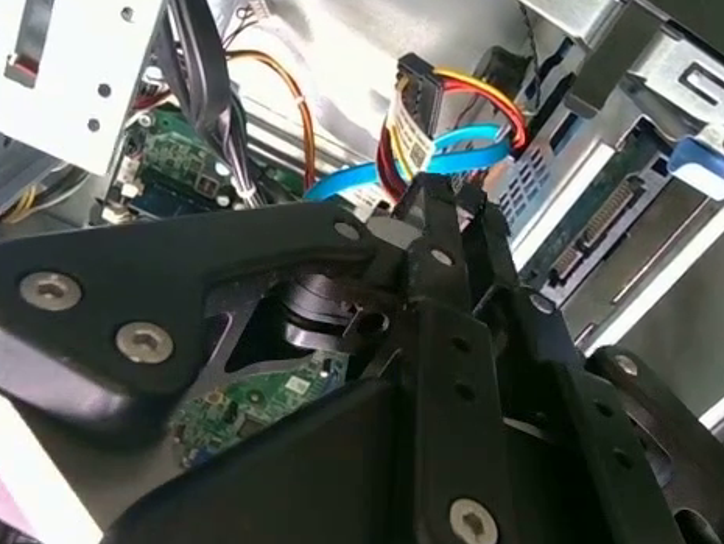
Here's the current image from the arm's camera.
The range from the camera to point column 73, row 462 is 6.5 cm.
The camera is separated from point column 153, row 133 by 31.3 cm.
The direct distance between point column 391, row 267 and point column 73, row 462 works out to 6.6 cm.
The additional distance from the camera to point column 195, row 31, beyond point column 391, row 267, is 5.9 cm.
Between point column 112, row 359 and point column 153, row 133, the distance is 26.9 cm.
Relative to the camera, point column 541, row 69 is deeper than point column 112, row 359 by 17.9 cm.
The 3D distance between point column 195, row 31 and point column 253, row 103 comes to 13.7 cm.
